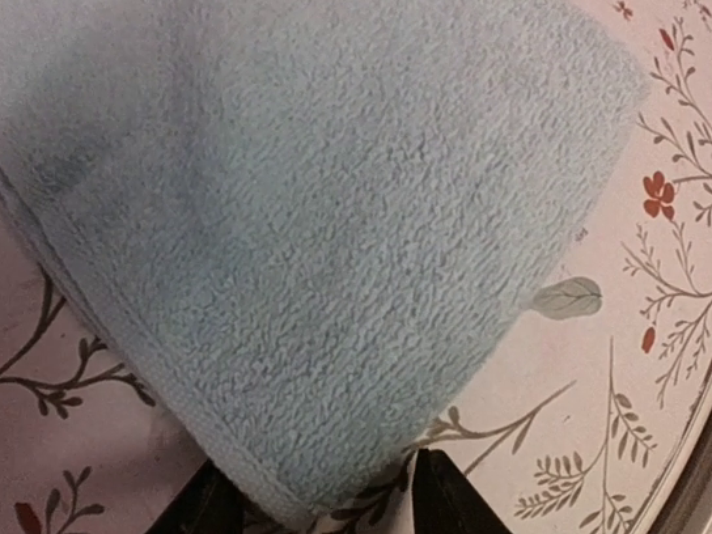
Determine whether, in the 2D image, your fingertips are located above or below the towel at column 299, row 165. below
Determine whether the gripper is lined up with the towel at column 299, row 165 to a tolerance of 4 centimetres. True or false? false
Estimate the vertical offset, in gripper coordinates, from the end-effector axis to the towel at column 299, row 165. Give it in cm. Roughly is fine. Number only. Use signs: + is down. -6
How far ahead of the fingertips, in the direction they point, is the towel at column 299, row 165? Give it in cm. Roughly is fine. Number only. 4
